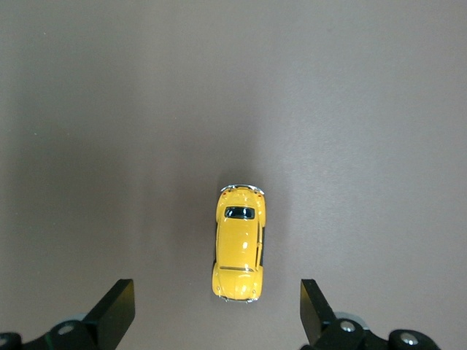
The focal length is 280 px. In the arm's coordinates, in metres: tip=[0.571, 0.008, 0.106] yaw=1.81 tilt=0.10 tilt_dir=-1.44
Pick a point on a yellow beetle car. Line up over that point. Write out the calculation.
Yellow beetle car: at (241, 213)
Spot straight below the gripper: (233, 242)
Error right in the picture ≈ 0.007 m
Error up in the picture ≈ 0.025 m
Picture right, in the arm's axes = (cos(yaw), sin(yaw)) = (cos(1.81), sin(1.81)) = (-0.237, 0.972)
Picture up, in the arm's axes = (-sin(yaw), cos(yaw)) = (-0.972, -0.237)
Move = error right * picture right + error up * picture up = 0.007 * (-0.237, 0.972) + 0.025 * (-0.972, -0.237) = (-0.026, 0.001) m
Goal = tip + move = (0.571, 0.008) + (-0.026, 0.001) = (0.545, 0.009) m
Distance to move = sqrt((-0.026)^2 + 0.001^2) = 0.026 m
Lined up to begin with (within 0.02 m)? 0.026 >= 0.02, so no
